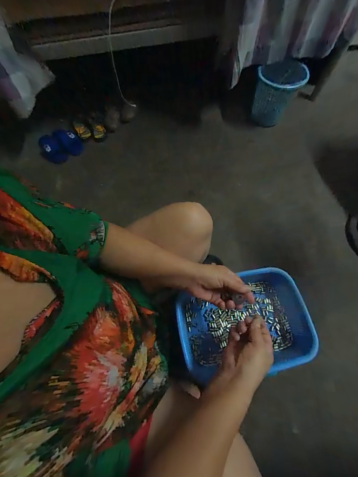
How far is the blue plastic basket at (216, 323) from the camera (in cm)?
48.8
